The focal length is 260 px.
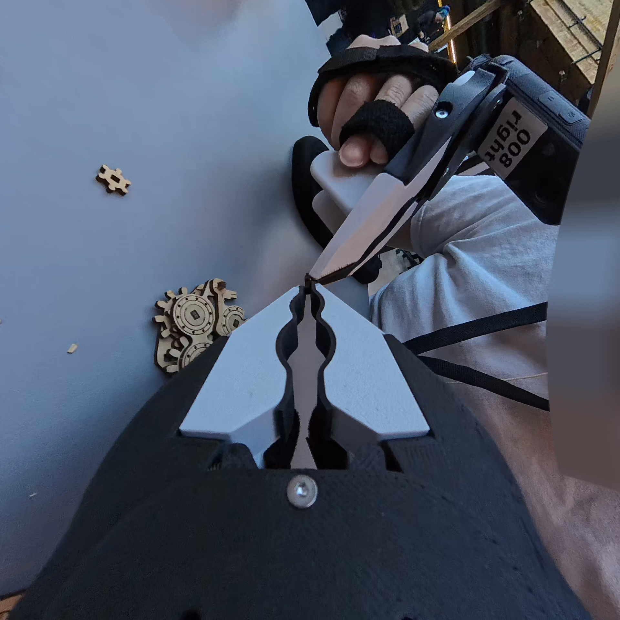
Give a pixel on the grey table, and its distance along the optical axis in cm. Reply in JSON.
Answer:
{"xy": [134, 100], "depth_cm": 12.9}

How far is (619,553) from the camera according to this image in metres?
0.164

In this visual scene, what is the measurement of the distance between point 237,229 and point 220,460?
0.471ft

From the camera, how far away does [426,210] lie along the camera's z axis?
373 mm

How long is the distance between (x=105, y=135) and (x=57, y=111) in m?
0.015

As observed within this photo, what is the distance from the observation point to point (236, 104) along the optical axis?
0.199 meters

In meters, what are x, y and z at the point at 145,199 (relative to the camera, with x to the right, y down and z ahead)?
(-0.078, -0.052, 0.123)

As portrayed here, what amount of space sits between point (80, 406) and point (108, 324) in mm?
30

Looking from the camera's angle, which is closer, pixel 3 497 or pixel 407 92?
pixel 3 497

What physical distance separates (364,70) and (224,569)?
224 millimetres

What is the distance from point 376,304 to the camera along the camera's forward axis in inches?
13.53

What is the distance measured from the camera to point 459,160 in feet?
0.595

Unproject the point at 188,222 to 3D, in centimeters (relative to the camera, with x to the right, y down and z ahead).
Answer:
(-6.6, -4.7, 14.0)

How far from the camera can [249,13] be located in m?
0.248

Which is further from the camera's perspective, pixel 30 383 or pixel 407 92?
pixel 407 92

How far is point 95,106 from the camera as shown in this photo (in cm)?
11.3

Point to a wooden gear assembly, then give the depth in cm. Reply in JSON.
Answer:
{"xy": [194, 322], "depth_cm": 11.8}

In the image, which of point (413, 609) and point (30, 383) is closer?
point (413, 609)

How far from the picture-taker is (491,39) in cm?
474.3
